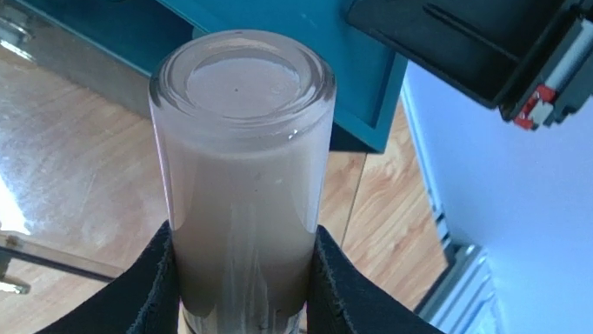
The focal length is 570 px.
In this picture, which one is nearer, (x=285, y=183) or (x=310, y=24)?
(x=285, y=183)

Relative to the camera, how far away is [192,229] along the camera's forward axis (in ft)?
0.366

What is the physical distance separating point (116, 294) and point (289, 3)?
18.3 centimetres

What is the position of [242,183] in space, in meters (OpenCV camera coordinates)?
(-0.010, 0.003, 0.101)

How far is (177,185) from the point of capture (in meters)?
0.106

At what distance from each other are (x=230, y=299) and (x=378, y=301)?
4.0 centimetres

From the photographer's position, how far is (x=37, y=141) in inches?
12.74

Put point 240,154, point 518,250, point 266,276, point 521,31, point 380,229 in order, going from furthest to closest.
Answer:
point 518,250, point 380,229, point 521,31, point 266,276, point 240,154

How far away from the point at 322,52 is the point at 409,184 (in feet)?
1.249

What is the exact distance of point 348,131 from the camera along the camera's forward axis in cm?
28.0

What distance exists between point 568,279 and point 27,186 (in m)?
0.623

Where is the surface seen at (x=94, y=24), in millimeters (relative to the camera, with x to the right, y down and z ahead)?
(-96, -67, 259)

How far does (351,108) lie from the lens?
0.284 m

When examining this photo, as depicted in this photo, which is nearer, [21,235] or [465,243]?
[21,235]

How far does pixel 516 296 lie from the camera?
761 mm

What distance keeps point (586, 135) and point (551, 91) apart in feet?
1.283

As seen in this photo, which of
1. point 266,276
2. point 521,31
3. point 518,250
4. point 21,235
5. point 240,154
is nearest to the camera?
point 240,154

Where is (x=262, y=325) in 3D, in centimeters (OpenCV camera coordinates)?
(-0.8, 3.7, 13.2)

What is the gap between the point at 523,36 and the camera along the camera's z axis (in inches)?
9.89

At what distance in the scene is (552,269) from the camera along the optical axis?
2.308ft

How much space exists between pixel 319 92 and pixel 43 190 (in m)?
0.275

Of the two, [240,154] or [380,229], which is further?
[380,229]

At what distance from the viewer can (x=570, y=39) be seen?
9.08 inches
